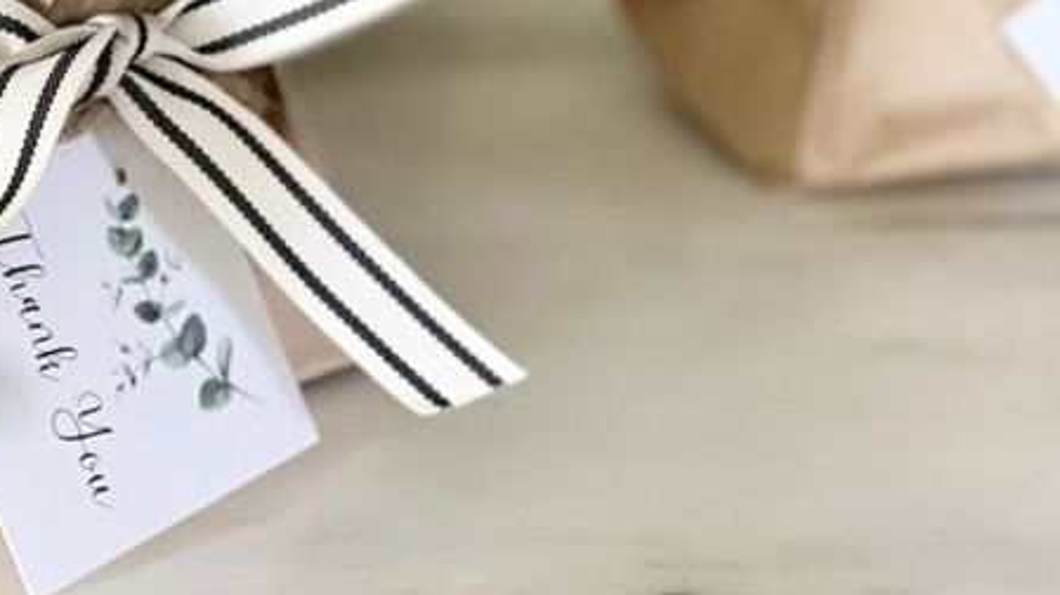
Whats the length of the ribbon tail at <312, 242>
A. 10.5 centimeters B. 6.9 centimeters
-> B
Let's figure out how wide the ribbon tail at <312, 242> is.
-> 1.5 centimeters.
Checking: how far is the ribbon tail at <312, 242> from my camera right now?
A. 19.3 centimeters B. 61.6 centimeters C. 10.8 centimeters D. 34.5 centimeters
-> B
